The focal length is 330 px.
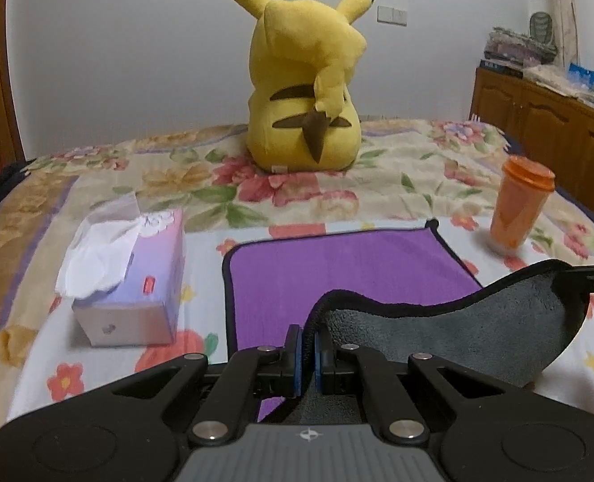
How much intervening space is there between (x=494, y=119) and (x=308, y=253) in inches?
67.73

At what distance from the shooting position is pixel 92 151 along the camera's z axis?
0.72m

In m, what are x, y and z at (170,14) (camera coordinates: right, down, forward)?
(-0.581, -1.031, 1.175)

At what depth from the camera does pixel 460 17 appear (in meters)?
1.37

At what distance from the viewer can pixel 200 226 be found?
0.49m

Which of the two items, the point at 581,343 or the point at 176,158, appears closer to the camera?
the point at 581,343

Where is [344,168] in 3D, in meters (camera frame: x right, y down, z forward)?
(0.094, -0.148, 0.656)

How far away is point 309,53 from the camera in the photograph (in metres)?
0.52

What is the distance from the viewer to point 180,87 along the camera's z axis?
1392 mm

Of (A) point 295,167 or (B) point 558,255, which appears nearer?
(B) point 558,255

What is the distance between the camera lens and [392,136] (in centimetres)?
85.2

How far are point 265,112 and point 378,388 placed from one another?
0.61 meters

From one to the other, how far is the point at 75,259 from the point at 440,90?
1.93m

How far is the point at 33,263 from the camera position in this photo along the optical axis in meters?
0.37

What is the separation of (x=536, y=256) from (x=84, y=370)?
59.9cm

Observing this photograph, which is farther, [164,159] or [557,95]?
[557,95]

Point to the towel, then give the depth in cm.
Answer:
[352, 272], 36.9 cm

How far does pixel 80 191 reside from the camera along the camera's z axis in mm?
552
